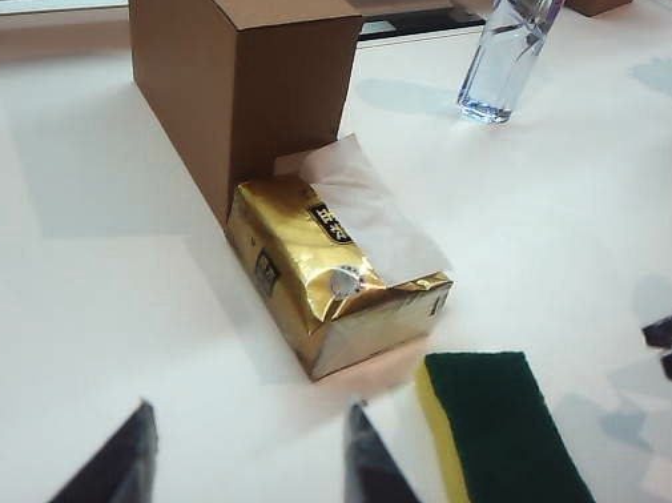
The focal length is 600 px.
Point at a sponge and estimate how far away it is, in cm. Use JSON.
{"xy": [498, 439], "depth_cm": 34.1}
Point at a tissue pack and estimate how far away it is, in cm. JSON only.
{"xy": [334, 310], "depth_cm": 35.6}
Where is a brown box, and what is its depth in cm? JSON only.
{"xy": [246, 40], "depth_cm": 36.3}
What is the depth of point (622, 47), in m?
0.891
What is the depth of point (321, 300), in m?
0.363
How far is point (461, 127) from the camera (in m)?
0.645
